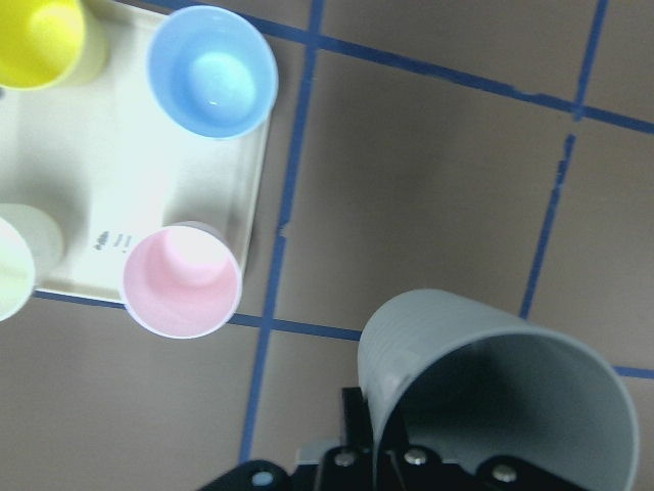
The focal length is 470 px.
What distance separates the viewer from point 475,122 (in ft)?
1.345

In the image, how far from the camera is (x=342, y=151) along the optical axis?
39.9 centimetres

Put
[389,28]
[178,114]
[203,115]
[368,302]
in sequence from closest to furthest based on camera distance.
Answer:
[178,114] → [203,115] → [389,28] → [368,302]

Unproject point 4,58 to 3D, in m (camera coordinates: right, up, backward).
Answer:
(-0.206, 0.119, -0.298)

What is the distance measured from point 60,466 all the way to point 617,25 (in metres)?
0.626

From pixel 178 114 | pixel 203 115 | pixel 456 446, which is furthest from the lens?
pixel 203 115

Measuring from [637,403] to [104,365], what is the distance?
532mm

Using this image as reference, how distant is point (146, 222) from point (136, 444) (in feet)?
0.671

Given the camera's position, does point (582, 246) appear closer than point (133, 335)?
No

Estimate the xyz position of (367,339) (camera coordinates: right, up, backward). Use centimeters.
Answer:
(1.5, -3.7, -19.1)

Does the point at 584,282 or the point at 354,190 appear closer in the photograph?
the point at 354,190

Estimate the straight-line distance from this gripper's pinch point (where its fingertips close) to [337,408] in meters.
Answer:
0.304

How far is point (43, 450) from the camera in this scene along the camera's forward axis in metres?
0.416

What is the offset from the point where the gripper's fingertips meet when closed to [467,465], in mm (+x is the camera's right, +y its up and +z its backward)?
(40, -26, -20)

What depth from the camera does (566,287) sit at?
0.458 metres

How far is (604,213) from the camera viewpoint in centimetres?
44.7

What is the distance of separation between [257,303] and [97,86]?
212 mm

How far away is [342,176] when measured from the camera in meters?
0.403

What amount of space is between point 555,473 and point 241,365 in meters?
0.309

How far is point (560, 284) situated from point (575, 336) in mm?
59

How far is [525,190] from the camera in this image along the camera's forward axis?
0.430 metres

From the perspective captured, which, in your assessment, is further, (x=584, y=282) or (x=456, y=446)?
(x=584, y=282)

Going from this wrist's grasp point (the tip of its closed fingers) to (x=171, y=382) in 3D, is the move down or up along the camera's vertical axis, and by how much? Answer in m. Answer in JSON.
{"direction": "down", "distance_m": 0.062}

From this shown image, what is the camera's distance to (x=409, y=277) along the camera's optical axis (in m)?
0.432

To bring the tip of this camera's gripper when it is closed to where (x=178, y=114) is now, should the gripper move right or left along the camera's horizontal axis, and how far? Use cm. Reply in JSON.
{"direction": "left", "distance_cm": 11.5}

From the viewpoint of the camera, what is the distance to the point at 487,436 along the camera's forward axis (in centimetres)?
19.0

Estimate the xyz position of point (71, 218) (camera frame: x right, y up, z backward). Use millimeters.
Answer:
(-205, 23, -375)
